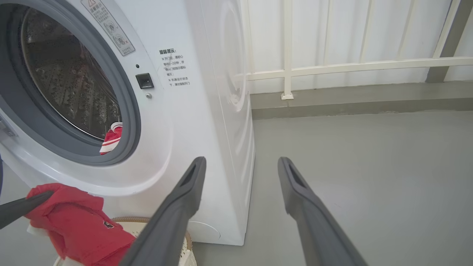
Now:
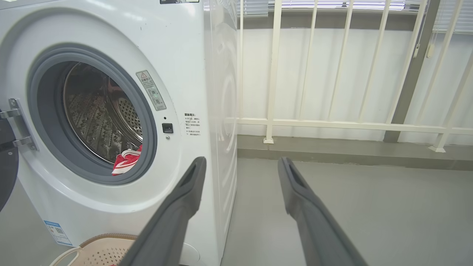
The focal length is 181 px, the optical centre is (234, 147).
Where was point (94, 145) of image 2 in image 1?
[87, 123]
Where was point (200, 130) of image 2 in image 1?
[189, 76]
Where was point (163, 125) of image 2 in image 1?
[138, 77]
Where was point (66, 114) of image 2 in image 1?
[38, 88]
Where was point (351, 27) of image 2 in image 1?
out of view
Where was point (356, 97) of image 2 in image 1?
[394, 28]
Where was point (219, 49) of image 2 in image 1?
out of view
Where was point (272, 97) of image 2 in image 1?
[288, 40]
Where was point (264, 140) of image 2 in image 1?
[282, 96]
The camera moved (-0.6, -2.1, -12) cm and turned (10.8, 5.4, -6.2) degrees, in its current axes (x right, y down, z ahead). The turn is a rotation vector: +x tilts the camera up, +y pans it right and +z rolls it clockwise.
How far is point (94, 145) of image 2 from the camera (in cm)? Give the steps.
Same point in image 1: (87, 123)
Lens distortion: small
Without the rotation = (87, 123) rotated by (-10.8, -5.4, 6.2) degrees = (61, 139)
Disparity in x = 61 - 94 = -33 px
Pixels from centre = 61 - 234 = -173 px
Depth = (focal length * move right - pixels from centre * move ahead) / disparity = (181 * (-0.6) - (-173) * (-12)) / (-33) = (-108.6 - 2076) / (-33) = -2184.6 / (-33) = 66.2 cm
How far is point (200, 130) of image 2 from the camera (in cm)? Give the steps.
Same point in image 1: (189, 76)
Lens distortion: small
Without the rotation = (189, 76) rotated by (-10.8, -5.4, 6.2) degrees = (179, 107)
Disparity in y = 107 - 130 = -23 px
Pixels from centre = 107 - 147 = -40 px
Depth = (focal length * move down - pixels from centre * move ahead) / disparity = (181 * (-2.1) - (-40) * (-12)) / (-23) = (-380.1 - 480) / (-23) = -860.1 / (-23) = 37.4 cm
